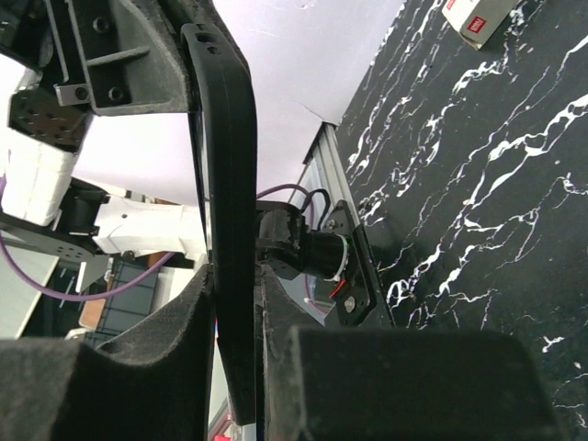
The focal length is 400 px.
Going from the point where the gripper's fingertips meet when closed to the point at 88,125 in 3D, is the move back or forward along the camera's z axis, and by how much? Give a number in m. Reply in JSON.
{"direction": "forward", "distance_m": 0.161}

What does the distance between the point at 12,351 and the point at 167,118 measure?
0.73 meters

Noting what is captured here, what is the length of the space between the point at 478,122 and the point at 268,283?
1.101ft

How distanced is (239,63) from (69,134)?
0.27 m

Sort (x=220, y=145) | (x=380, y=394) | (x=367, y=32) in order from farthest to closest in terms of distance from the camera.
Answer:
(x=367, y=32), (x=220, y=145), (x=380, y=394)

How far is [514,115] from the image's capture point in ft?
1.12

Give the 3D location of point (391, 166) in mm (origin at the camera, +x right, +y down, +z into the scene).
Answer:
(120, -67, 507)

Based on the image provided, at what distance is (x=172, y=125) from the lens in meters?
0.72

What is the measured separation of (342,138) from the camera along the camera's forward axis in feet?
2.23

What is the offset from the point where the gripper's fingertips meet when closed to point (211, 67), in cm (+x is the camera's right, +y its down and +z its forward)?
(0.2, -5.6, -5.3)

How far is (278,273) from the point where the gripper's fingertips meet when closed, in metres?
0.36

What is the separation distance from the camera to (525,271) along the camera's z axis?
29.6 centimetres

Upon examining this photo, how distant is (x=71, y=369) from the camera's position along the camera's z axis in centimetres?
3.2

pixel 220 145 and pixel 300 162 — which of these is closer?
pixel 220 145

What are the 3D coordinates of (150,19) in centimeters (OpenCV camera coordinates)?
(-5.1, -7.2, 13.8)

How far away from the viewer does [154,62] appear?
151 millimetres

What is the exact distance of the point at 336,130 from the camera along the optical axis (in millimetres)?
714

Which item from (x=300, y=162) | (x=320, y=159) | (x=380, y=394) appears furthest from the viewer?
(x=300, y=162)

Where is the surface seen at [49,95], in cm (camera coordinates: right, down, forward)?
(-17.2, -8.9, 26.5)

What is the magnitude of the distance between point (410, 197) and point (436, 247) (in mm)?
79

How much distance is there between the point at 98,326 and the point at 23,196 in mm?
2221

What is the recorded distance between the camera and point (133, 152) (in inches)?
29.61

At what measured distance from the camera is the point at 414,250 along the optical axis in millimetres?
419

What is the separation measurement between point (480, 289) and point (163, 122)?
1.940ft

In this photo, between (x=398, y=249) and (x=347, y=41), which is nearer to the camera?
(x=398, y=249)

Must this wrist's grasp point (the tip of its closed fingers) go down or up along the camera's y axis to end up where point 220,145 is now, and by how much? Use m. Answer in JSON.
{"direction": "up", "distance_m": 0.037}

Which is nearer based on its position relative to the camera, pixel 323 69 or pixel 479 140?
pixel 479 140
